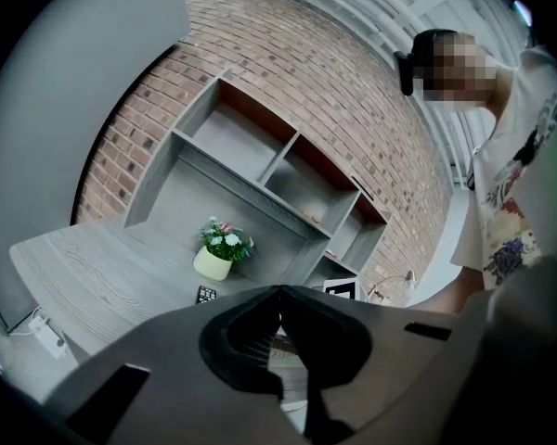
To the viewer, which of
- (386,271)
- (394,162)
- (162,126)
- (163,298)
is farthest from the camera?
(386,271)

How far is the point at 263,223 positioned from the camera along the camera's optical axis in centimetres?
54.5

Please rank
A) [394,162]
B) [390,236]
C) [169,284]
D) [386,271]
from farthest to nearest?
[386,271] → [390,236] → [394,162] → [169,284]

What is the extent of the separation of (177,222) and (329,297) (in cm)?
55.9

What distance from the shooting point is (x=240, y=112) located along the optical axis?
16.96 inches

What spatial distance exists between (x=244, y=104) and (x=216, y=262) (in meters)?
0.527

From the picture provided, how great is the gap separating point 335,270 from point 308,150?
23.02 inches

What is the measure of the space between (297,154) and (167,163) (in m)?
0.468

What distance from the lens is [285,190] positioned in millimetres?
541

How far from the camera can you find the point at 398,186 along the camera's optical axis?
0.718 m

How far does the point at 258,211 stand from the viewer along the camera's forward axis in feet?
1.738

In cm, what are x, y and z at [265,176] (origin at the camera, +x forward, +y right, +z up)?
(38.4, -3.6, 13.0)

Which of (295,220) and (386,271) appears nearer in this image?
(295,220)

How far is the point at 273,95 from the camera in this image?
462mm

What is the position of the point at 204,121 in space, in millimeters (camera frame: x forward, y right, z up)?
(410, -270, 367)

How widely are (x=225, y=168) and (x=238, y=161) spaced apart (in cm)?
8.3

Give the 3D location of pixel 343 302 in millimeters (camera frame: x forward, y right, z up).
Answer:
(71, 38, -47)

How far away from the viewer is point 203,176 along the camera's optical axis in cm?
45.3

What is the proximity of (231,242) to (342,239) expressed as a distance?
0.527 metres

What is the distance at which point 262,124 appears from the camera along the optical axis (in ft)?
1.458

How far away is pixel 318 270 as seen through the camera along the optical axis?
0.664 m

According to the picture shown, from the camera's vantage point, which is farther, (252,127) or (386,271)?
(386,271)

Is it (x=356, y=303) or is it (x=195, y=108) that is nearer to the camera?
(x=356, y=303)
